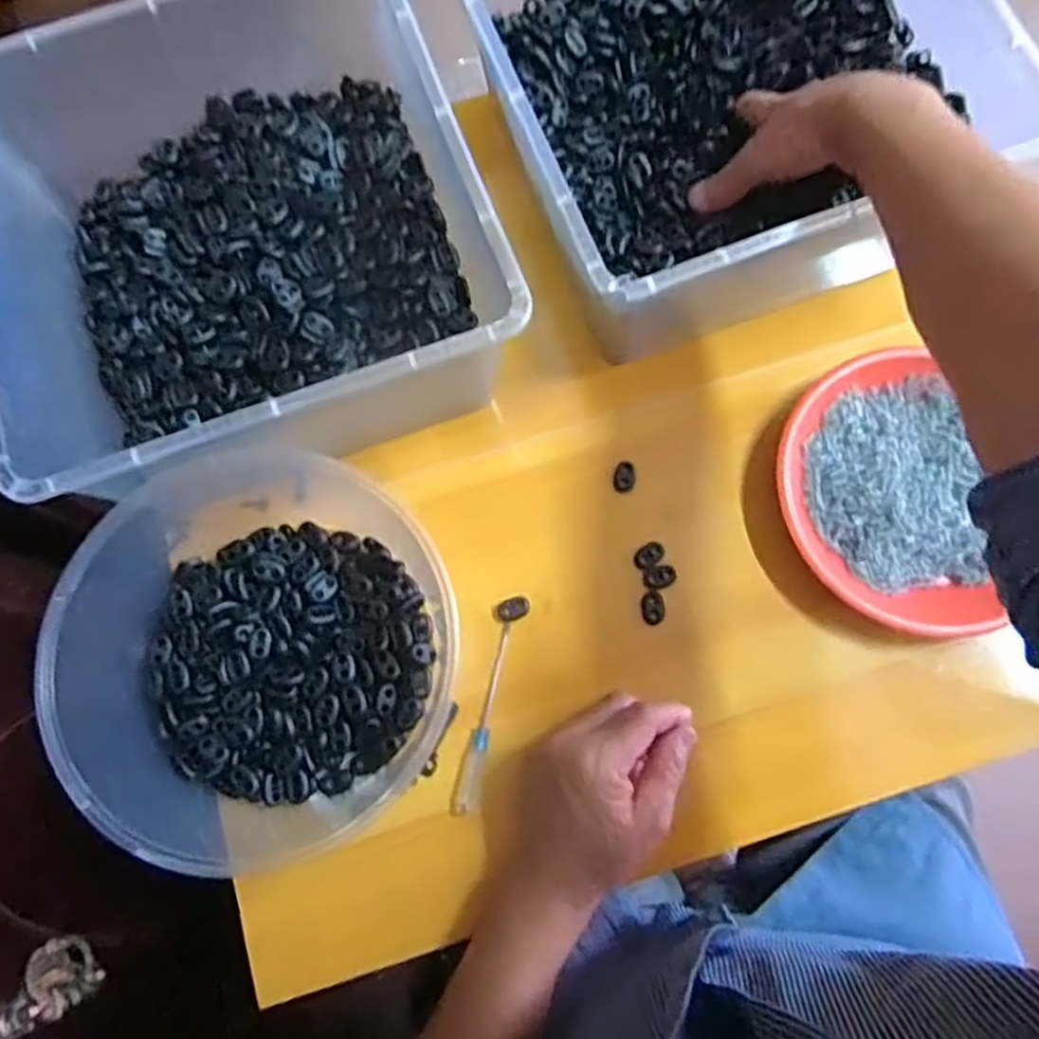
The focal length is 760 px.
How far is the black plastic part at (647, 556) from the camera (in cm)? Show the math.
Edges: (633, 555), (665, 555)
True span ≈ 2.2 cm
Span in pixels = 665 − 633 = 32 px
Distance = focal length × true span / span in pixels = 760 × 2.2 / 32 = 52.3 cm
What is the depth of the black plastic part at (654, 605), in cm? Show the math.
Edges: (652, 589), (652, 626)
True span ≈ 2.5 cm
Span in pixels = 626 − 589 = 37 px
Distance = focal length × true span / span in pixels = 760 × 2.5 / 37 = 51.4 cm
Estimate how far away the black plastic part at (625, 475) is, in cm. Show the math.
Edges: (624, 460), (624, 494)
True span ≈ 2.3 cm
Span in pixels = 494 − 460 = 34 px
Distance = focal length × true span / span in pixels = 760 × 2.3 / 34 = 51.4 cm
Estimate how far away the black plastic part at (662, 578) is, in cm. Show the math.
Edges: (642, 577), (677, 577)
True span ≈ 2.3 cm
Span in pixels = 677 − 642 = 35 px
Distance = focal length × true span / span in pixels = 760 × 2.3 / 35 = 49.9 cm
